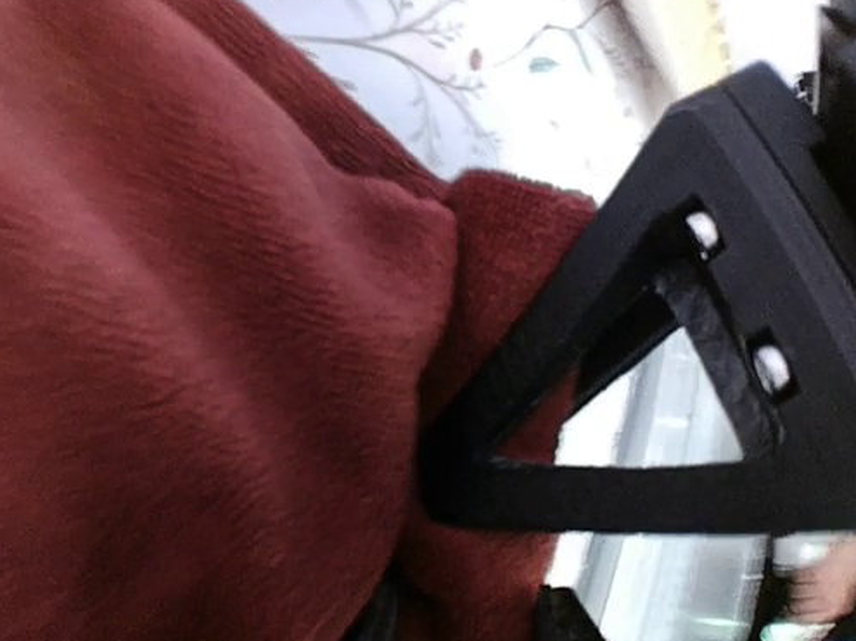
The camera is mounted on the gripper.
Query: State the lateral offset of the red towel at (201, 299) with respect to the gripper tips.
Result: 27mm to the left
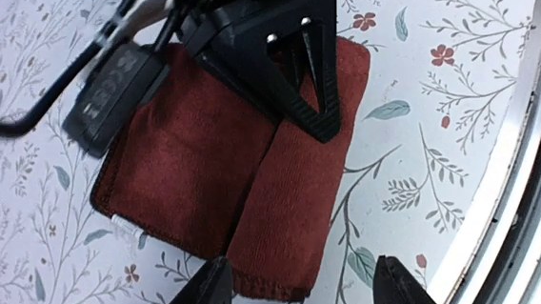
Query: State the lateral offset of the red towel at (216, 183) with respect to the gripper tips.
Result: 53mm to the left
